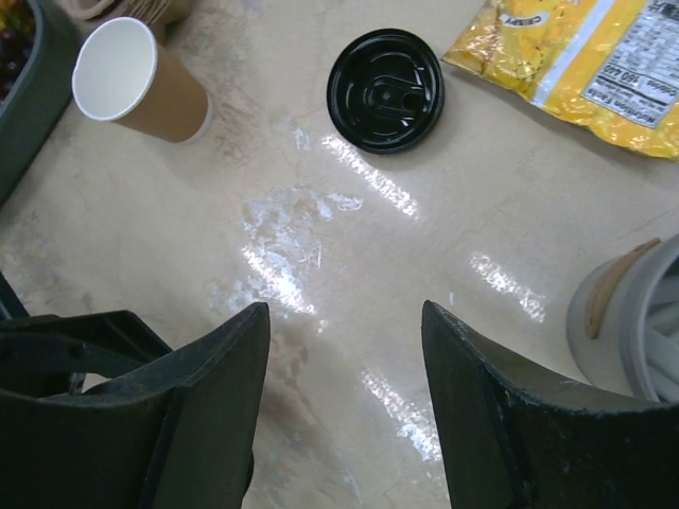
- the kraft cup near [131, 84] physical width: 71 mm
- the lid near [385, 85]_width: 88 mm
